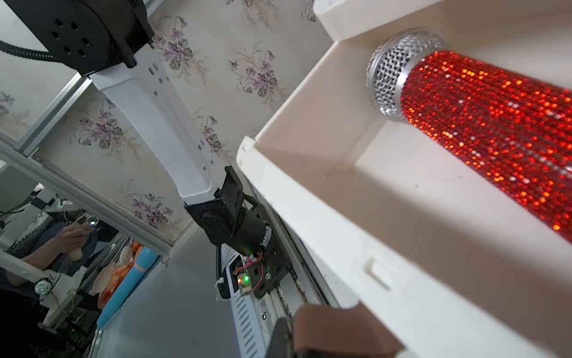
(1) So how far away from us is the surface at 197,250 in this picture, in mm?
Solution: 684 mm.
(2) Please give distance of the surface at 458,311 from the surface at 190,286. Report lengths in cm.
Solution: Roughly 62 cm in a straight line.
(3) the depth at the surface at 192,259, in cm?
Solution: Around 67 cm.
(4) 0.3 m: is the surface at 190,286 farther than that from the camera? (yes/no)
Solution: yes
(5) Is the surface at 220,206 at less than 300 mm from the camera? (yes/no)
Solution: no
